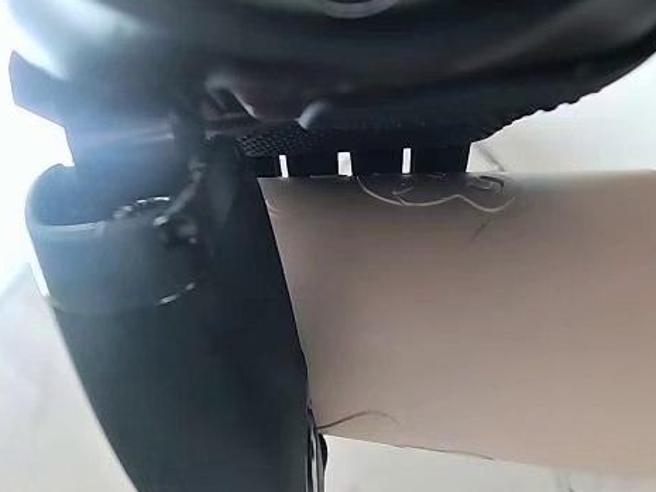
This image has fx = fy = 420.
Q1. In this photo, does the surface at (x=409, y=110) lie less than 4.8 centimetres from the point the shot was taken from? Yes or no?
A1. no

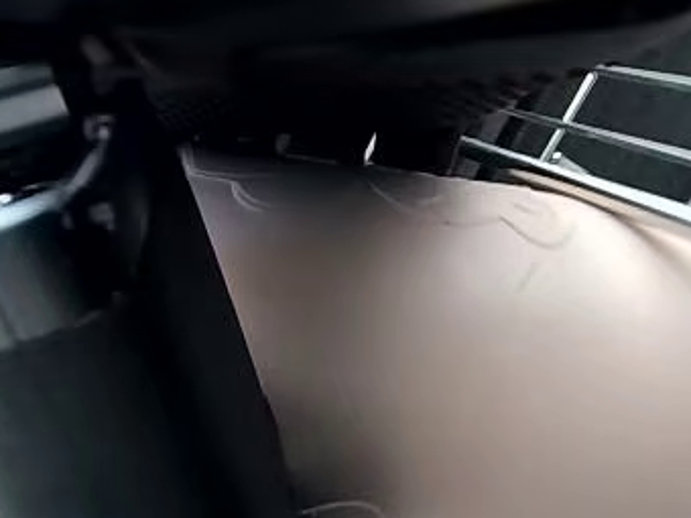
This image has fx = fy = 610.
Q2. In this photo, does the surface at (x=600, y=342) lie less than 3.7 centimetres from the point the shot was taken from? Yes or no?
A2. no

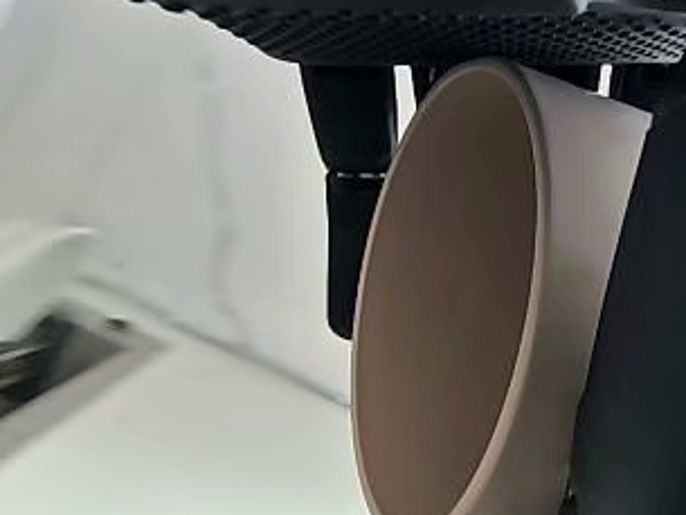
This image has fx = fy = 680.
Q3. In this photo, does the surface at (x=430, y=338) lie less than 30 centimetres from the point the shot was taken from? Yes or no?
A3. yes

